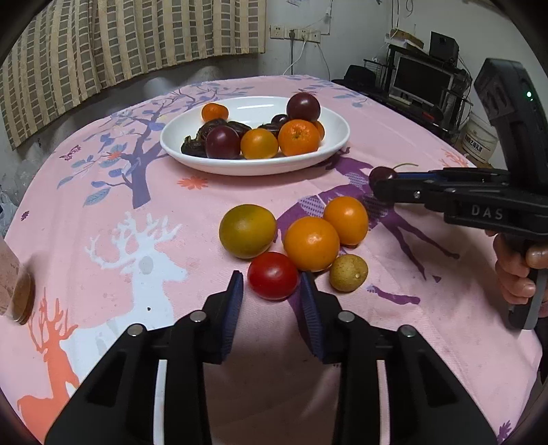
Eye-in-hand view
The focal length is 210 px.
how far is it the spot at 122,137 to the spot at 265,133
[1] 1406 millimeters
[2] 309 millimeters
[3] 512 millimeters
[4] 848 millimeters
2
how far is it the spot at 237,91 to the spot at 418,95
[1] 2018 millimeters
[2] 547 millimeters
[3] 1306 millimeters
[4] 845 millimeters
3
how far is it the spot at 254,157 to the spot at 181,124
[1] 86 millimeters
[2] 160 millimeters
2
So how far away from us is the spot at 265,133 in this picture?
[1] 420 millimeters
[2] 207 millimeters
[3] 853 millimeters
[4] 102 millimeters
2
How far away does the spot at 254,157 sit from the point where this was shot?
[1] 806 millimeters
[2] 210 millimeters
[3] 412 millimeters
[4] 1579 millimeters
2
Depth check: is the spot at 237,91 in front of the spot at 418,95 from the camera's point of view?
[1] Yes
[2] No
1
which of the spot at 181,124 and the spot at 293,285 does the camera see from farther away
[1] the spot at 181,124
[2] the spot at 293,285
1
